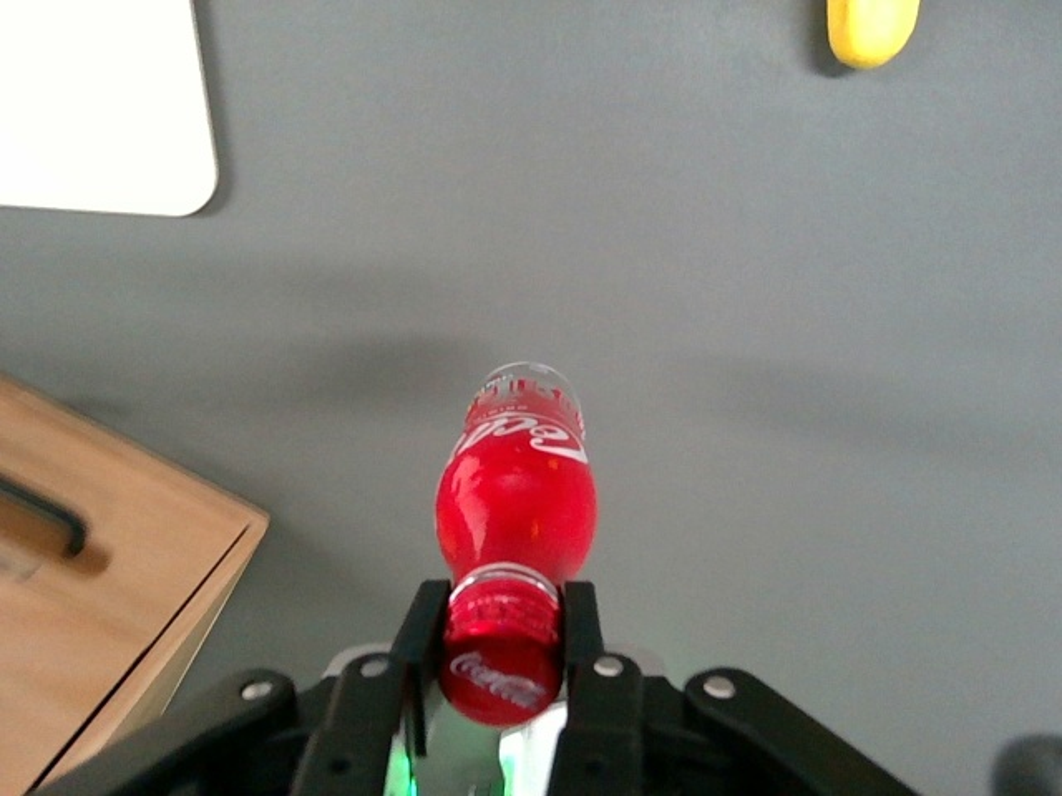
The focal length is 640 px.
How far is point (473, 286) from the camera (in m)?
0.496
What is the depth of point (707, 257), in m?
0.484
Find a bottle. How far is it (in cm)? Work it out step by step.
Position in the image: (513, 491)
Opposite edges: (440, 544), (591, 544)
Size in pixels = 591 − 440 = 151 px
Real size ≈ 4.0 cm
Distance from the camera = focal length × real size / size in pixels = 640 × 4.0 / 151 = 17.0 cm
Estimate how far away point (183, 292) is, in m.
0.504
